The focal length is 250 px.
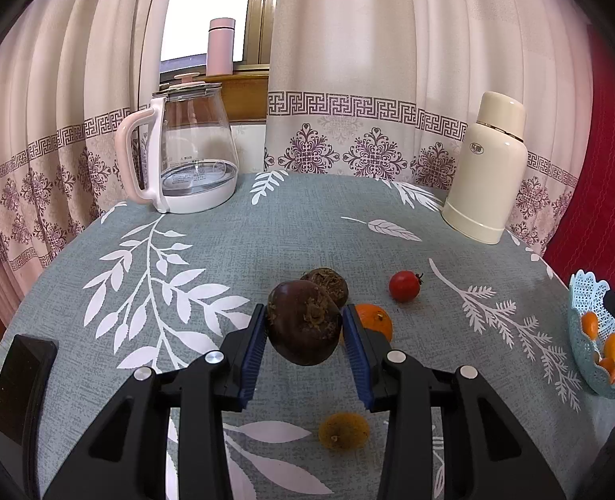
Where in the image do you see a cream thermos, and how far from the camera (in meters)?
(489, 168), 0.281 meters

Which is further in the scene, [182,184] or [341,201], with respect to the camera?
[341,201]

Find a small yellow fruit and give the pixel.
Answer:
(344, 429)

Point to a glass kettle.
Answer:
(186, 152)

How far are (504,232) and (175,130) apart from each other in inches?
23.46

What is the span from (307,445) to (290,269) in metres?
0.16

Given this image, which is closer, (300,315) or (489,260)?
(300,315)

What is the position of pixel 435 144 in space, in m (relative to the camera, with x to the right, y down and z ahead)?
(0.321, -0.264, 0.515)

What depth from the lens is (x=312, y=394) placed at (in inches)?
5.51

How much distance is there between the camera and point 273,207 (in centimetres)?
34.8

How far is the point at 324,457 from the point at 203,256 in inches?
8.53

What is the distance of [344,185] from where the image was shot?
43.6cm

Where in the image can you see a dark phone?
[19,384]

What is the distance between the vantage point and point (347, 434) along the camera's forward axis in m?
0.10

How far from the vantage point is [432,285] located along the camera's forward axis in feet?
0.77

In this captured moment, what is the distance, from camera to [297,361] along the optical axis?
109mm

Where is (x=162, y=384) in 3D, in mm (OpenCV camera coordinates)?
(-49, 46, 64)

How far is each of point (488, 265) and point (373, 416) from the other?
26.8cm

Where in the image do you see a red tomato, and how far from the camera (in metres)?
[404, 286], 0.208 metres

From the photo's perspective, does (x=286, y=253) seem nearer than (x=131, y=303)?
No

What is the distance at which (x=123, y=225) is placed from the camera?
0.28 metres

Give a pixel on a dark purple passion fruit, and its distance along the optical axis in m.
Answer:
[304, 328], 0.105 m

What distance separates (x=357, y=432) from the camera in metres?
0.10
